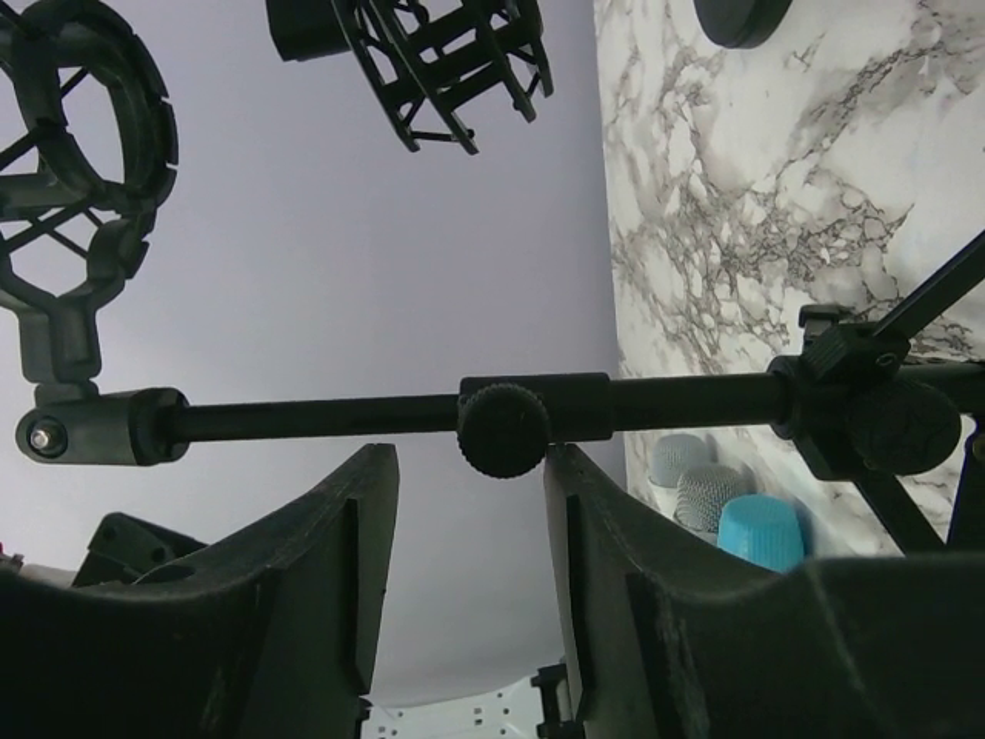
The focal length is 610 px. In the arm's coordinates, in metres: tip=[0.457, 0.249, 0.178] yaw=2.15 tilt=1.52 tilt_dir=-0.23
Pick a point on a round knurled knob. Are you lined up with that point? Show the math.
Round knurled knob: at (504, 424)
Going straight down, the gripper lands at: (836, 421)
Offset right in the picture ≈ -0.009 m
Offset up in the picture ≈ 0.014 m
Picture right, in the arm's axes = (cos(yaw), sin(yaw)) = (cos(2.15), sin(2.15)) = (-0.547, 0.837)
Picture up, in the arm's axes = (-sin(yaw), cos(yaw)) = (-0.837, -0.547)
Move = offset right × picture right + offset up × picture up = -0.009 × (-0.547, 0.837) + 0.014 × (-0.837, -0.547) = (-0.007, -0.015) m
Target = tip + move = (0.457, 0.249) + (-0.007, -0.015) = (0.450, 0.234) m
Length of the move = √((-0.007)² + (-0.015)²) = 0.017 m
Lined up (within 0.02 m)? 0.017 < 0.02, so yes
